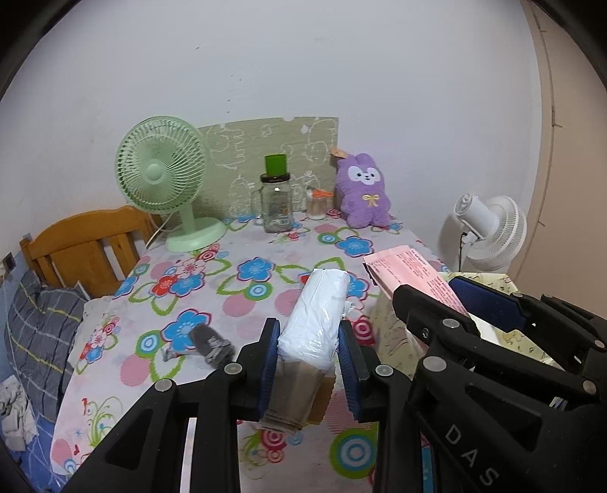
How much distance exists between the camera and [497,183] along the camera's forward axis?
27.99 inches

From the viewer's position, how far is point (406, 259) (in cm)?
14.3

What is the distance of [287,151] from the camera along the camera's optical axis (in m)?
0.595

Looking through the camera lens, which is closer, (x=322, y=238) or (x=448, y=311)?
(x=448, y=311)

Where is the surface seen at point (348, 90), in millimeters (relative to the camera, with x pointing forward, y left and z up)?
(511, -119, 487)

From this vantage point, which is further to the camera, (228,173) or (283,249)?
(228,173)

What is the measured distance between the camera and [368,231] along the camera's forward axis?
0.569 m

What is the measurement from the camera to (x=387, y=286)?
12.9 centimetres

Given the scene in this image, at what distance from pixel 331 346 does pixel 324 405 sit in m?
0.030

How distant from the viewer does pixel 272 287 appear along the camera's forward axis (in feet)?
1.294

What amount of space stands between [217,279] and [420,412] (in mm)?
417

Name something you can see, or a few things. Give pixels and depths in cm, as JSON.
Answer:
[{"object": "green fan", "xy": [163, 171], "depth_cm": 36.3}, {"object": "fuzzy purple plush rabbit", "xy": [363, 192], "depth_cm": 55.8}, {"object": "grey sock", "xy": [211, 343], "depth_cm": 24.2}, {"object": "tabletop", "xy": [243, 288], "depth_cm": 39.2}, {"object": "glossy plastic-wrapped tissue pack", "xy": [317, 315], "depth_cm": 11.4}, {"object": "jar", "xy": [276, 207], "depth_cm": 53.0}]

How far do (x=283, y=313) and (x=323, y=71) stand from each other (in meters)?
0.617

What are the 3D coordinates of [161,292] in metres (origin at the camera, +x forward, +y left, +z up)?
(0.382, 0.275, -0.053)

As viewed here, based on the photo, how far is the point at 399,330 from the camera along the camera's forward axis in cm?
18.9

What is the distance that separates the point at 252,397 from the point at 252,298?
0.312m

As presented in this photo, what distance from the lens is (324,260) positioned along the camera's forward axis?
0.460 m

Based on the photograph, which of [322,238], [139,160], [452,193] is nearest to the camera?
[139,160]
